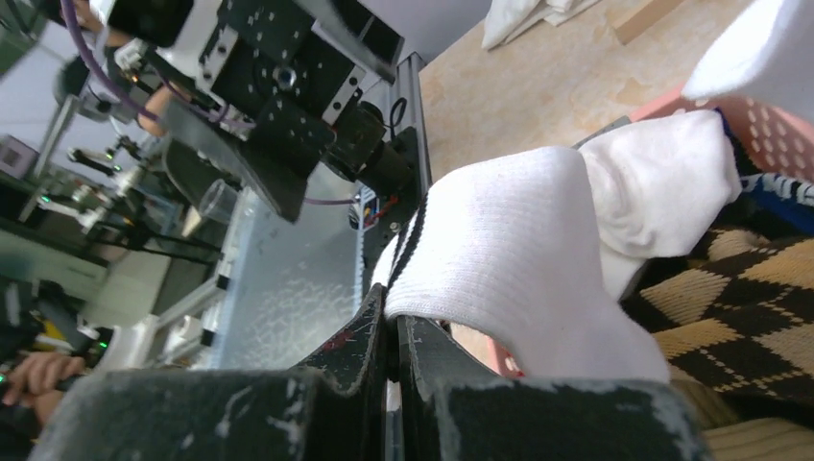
What is the lateral distance, with direction, from the gripper tips to the basket seen at 776,134 in mm? A rough figure will do. Tell me briefly.
Just about 221 mm to the right.

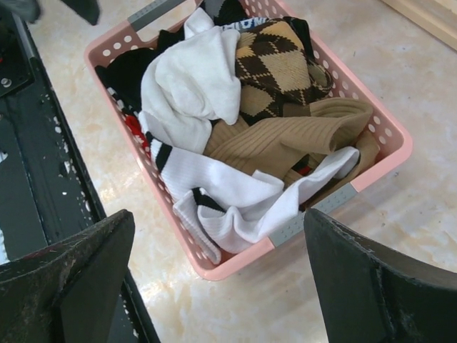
What is the lateral distance, with direction, from the gripper tips to the basket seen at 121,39 in mm? A rough figure will do. Tell me briefly.
Just about 118 mm to the left.

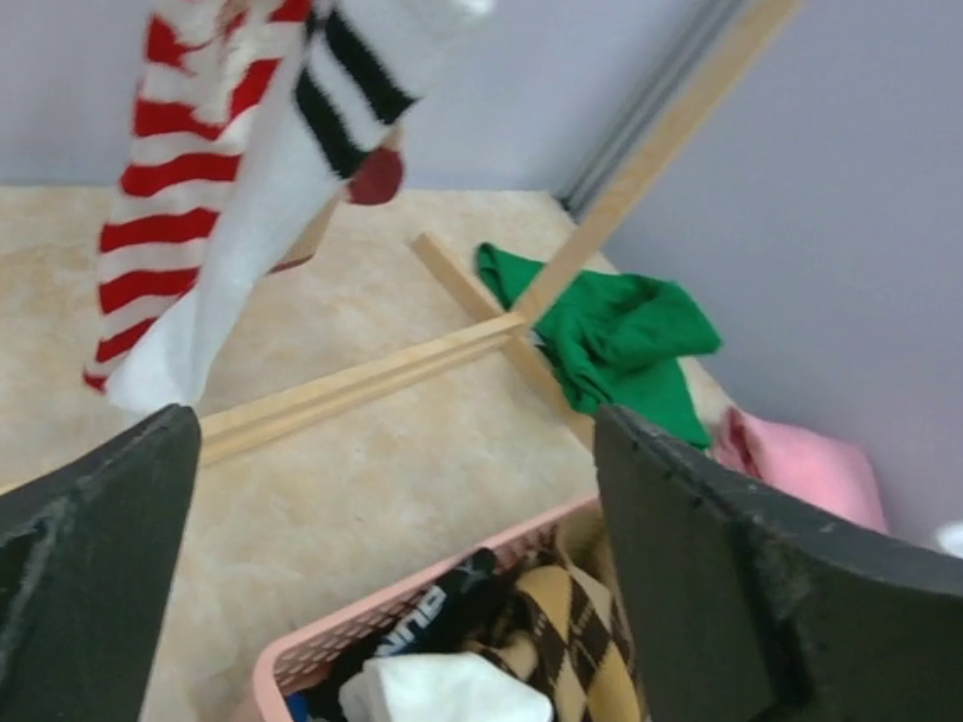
What is the lateral distance, with direction, from the gripper tips to the basket seen at 299,657 in mm? A rough figure will do. Tell me briefly.
Just about 45 mm to the left.

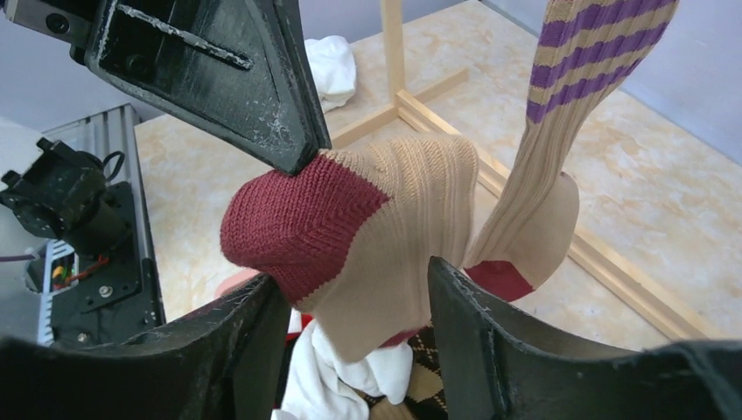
What is the lateral distance, with direction, from the gripper tips to the sock seen at 341,227 in mm? A rough figure will do. Tell me briefly.
Just about 5 mm to the left.

